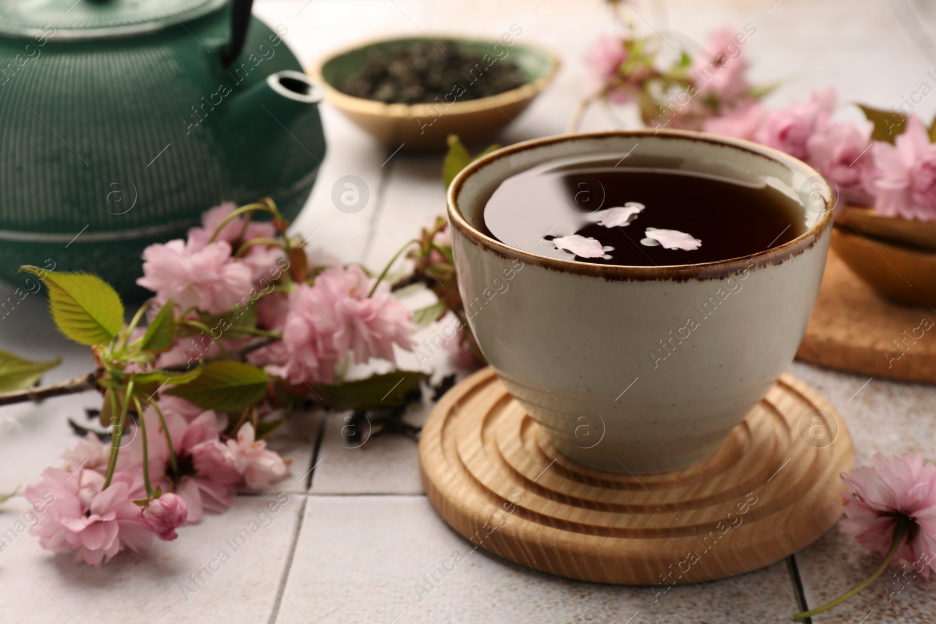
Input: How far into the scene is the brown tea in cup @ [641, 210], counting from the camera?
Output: about 34.2cm
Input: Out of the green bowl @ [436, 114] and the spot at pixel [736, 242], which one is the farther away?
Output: the green bowl @ [436, 114]
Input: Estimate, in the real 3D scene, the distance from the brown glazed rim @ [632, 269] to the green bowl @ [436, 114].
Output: about 27.0cm
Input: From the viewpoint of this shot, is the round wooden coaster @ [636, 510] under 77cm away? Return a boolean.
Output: true
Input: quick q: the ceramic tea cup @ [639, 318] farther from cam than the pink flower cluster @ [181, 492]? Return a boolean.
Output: false
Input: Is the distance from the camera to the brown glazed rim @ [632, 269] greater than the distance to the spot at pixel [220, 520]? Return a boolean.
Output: false
